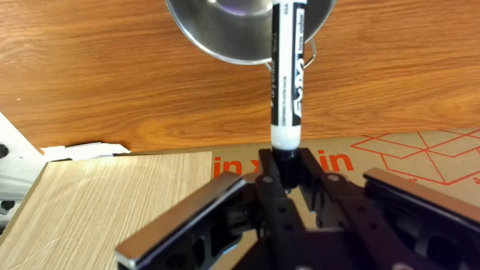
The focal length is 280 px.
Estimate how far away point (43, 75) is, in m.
0.270
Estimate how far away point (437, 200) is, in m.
0.103
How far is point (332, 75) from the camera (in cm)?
26.8
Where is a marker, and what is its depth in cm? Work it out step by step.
Position in the image: (280, 135)
Edges: (271, 74), (303, 75)
Size in the image = √((303 - 271)² + (75 - 74)²) = 32 px
Physical size ≈ 1.7 cm
Depth = focal length · physical size / size in the image = 280 · 1.7 / 32 = 14.9 cm
